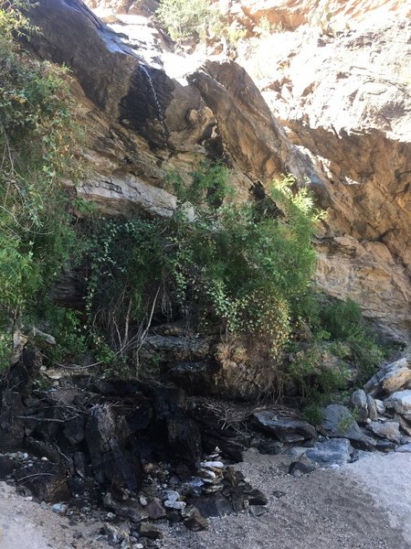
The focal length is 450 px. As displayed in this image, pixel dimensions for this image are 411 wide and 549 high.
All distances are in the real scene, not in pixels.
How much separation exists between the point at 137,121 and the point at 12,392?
190 inches

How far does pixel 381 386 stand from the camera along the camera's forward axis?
8055 millimetres

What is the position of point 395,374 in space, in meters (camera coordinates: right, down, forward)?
(3.45, 1.81, 8.09)

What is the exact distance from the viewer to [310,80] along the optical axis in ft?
35.8

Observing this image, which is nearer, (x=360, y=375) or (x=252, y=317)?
(x=252, y=317)

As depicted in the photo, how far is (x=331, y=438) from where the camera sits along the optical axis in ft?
21.2

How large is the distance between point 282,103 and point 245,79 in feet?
8.67

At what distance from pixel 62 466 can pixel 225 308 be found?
309 cm

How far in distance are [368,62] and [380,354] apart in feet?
22.3

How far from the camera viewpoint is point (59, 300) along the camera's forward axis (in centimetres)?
755

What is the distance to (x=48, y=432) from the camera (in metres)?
5.34

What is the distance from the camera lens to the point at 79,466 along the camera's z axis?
16.6 ft

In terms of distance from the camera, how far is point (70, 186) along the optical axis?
6719 millimetres

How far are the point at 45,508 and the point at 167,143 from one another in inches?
240

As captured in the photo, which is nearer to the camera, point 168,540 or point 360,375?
point 168,540

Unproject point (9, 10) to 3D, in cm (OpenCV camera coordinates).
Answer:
(-280, -377, 639)

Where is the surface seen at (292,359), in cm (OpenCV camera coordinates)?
(147, 142, 752)

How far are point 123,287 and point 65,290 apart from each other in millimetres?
1138

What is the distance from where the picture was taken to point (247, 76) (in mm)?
8938

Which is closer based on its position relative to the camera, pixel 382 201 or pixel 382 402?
pixel 382 402

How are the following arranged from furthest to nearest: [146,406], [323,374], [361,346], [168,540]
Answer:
[361,346] > [323,374] > [146,406] > [168,540]

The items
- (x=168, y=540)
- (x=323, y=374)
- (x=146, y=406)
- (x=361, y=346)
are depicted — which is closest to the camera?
(x=168, y=540)

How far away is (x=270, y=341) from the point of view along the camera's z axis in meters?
7.15
